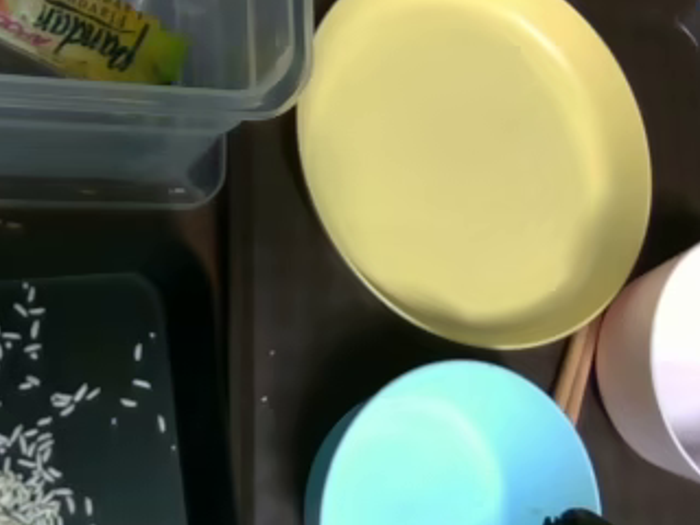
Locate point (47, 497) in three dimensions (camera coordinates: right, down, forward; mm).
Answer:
(-111, 86, 244)

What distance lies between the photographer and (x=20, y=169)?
9.91 inches

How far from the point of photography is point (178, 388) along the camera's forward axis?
0.272m

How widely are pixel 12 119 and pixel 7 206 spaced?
0.237ft

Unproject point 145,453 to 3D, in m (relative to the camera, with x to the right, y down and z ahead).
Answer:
(-0.079, 0.074, 0.263)

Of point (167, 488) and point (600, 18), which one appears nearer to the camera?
point (167, 488)

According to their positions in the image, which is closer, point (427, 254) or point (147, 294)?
point (147, 294)

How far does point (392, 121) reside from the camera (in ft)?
1.109

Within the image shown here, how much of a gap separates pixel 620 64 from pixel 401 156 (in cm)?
14.9

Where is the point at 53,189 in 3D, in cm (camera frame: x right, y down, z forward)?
(-11.4, -2.9, 26.2)

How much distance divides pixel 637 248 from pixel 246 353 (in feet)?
0.640

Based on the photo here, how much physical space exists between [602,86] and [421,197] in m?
0.114

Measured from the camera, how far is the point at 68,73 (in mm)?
262

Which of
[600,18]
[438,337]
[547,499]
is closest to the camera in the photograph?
[547,499]

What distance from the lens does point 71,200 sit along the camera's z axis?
0.872 feet

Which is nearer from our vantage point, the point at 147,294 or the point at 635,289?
the point at 147,294

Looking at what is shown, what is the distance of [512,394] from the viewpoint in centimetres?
29.5

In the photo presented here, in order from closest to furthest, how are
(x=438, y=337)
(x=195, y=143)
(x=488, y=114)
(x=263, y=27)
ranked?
(x=263, y=27), (x=195, y=143), (x=438, y=337), (x=488, y=114)

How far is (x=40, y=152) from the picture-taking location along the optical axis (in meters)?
0.246

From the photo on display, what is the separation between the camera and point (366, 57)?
336mm

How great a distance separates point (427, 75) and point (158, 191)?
0.476 feet

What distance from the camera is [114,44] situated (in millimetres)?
271

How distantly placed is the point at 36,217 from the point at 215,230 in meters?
0.071
